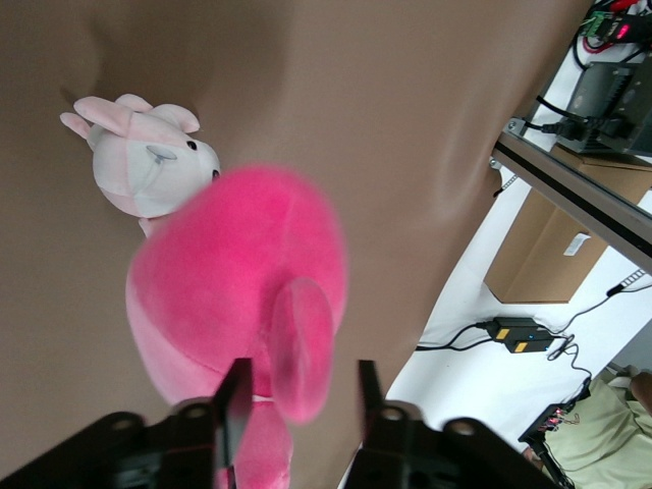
If I'm looking through this camera, how far away is the surface at [180, 15], in metres?
0.425 m

Depth of the surface at [188, 106] from the viewer, in metres?
0.483 m

Who's closer to the camera, the surface at [180, 428] or the surface at [471, 90]?
The surface at [180, 428]

What distance separates the surface at [28, 299] from the camera, in metres?
0.586 m

